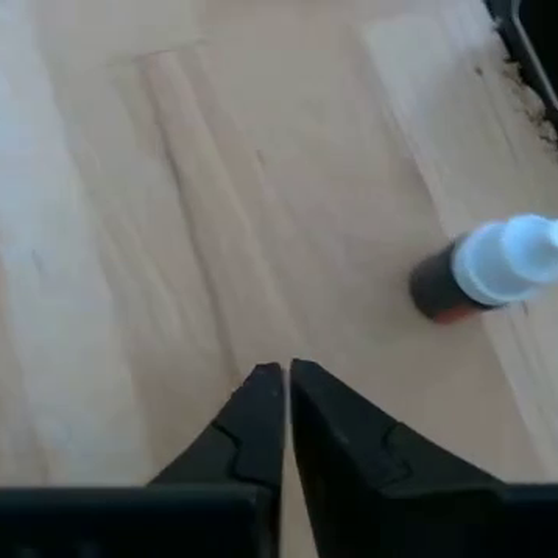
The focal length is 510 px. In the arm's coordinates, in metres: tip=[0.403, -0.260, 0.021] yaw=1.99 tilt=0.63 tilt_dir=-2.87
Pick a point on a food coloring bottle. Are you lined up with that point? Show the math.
Food coloring bottle: at (494, 270)
Where the gripper would land if it went straight down: (269, 380)
Gap right in the image ≈ 0.040 m
Gap up in the image ≈ 0.019 m
Image right, in the arm's axes = (cos(yaw), sin(yaw)) = (cos(1.99), sin(1.99)) = (-0.407, 0.913)
Image up, in the arm's axes = (-sin(yaw), cos(yaw)) = (-0.913, -0.407)
Move = gap right · image right + gap up · image up = 0.040 · (-0.407, 0.913) + 0.019 · (-0.913, -0.407) = (-0.034, 0.029) m
Target = tip + move = (0.403, -0.260) + (-0.034, 0.029) = (0.369, -0.231) m
Length of the move = √((-0.034)² + 0.029²) = 0.045 m
Lined up (within 0.02 m)? 0.045 ≥ 0.02, so no
